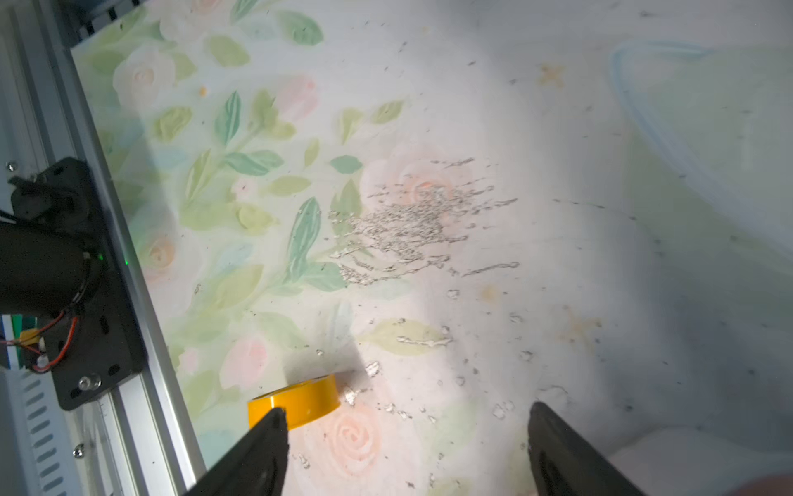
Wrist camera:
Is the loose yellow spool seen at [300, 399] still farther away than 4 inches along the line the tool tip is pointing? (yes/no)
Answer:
no
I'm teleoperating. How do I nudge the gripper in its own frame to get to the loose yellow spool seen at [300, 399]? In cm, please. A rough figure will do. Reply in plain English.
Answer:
The TCP reaches the loose yellow spool seen at [300, 399] after a tool-frame translation of 6 centimeters to the left, 6 centimeters down and 5 centimeters forward.
